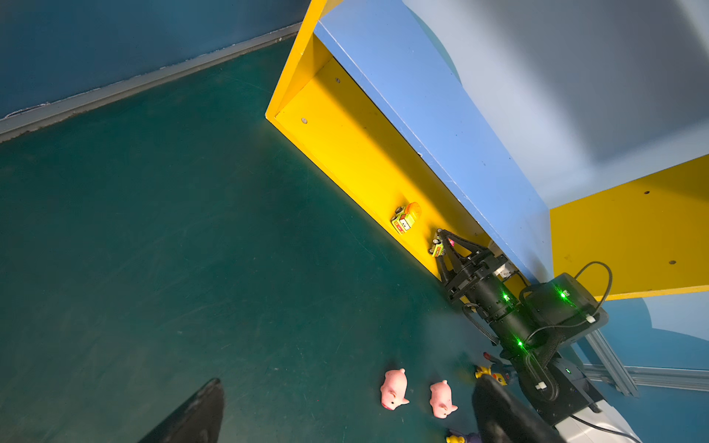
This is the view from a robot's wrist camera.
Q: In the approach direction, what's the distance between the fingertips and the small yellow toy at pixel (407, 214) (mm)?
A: 304 millimetres
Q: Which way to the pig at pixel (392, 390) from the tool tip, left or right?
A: right
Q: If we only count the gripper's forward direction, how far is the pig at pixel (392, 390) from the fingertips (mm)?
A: 144 millimetres
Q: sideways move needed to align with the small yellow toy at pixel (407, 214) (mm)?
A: 91 millimetres to the right
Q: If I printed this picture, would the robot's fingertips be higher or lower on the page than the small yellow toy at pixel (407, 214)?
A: lower
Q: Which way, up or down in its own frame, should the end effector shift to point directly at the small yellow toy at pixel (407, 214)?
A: down
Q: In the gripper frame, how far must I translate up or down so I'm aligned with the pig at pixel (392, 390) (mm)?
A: 219 millimetres down
